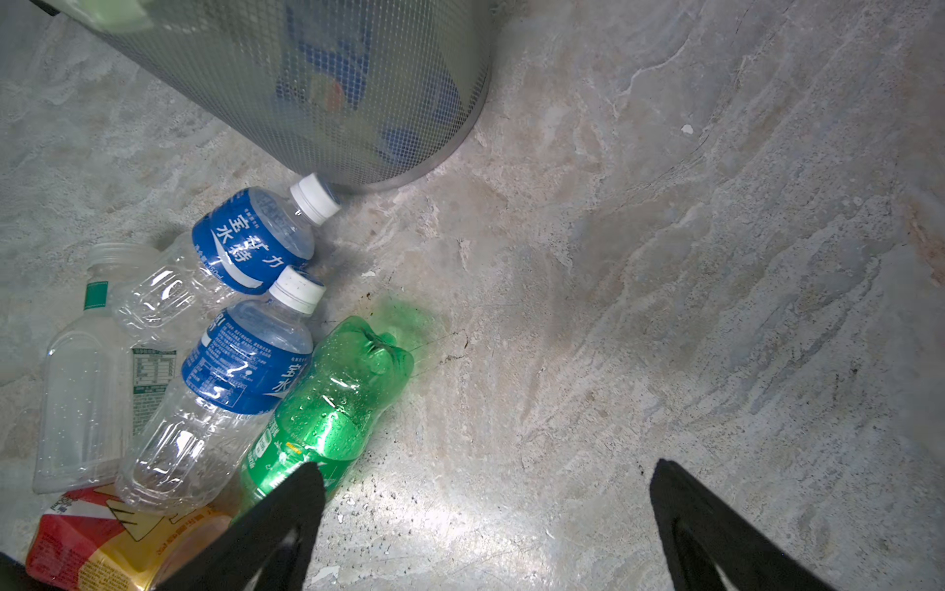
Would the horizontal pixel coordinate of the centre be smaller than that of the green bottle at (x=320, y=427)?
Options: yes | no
no
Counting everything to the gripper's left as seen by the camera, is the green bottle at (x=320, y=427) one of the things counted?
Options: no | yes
yes
